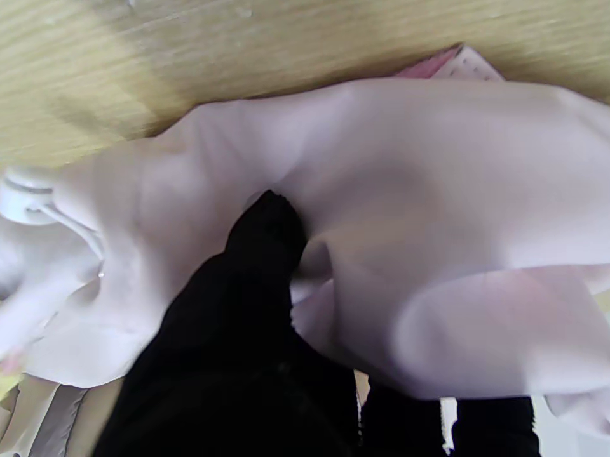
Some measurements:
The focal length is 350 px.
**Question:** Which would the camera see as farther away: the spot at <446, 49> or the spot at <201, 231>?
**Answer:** spot at <201, 231>

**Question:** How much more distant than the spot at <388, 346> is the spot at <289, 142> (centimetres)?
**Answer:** 2.4

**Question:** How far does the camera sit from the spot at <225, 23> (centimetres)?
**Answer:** 9.8

